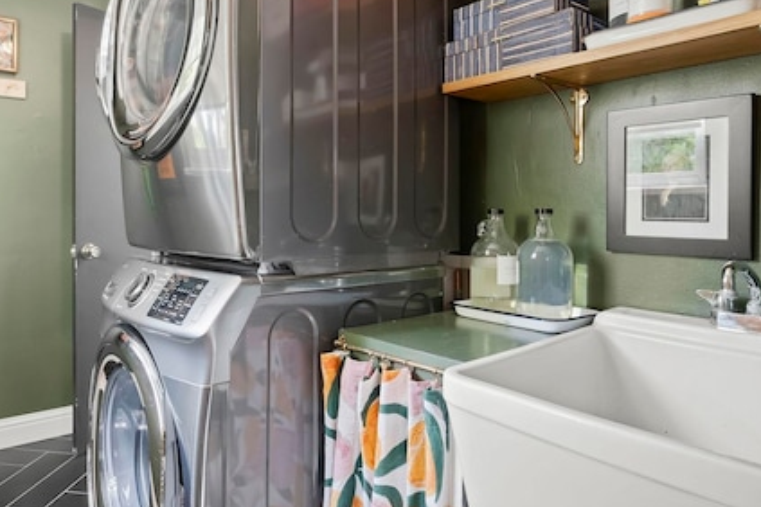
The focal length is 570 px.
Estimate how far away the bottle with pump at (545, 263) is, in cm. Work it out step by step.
Edges: (546, 208), (544, 317)
True size ≈ 28.7 cm
Size in pixels = √((546 − 544)² + (317 − 208)²) = 109 px
Depth = focal length × true size ÷ size in pixels = 570 × 28.7 ÷ 109 = 150.1 cm
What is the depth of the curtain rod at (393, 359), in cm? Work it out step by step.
Edges: (335, 341), (442, 374)
True size ≈ 25.7 cm
Size in pixels = √((442 − 335)² + (374 − 341)²) = 112 px
Depth = focal length × true size ÷ size in pixels = 570 × 25.7 ÷ 112 = 130.8 cm
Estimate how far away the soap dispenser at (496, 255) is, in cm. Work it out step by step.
Edges: (495, 208), (492, 302)
True size ≈ 27.6 cm
Size in pixels = √((495 − 492)² + (302 − 208)²) = 94 px
Depth = focal length × true size ÷ size in pixels = 570 × 27.6 ÷ 94 = 167.4 cm
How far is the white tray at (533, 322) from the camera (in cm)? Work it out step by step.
Edges: (454, 311), (591, 323)
True size ≈ 35.3 cm
Size in pixels = √((591 − 454)² + (323 − 311)²) = 138 px
Depth = focal length × true size ÷ size in pixels = 570 × 35.3 ÷ 138 = 145.8 cm
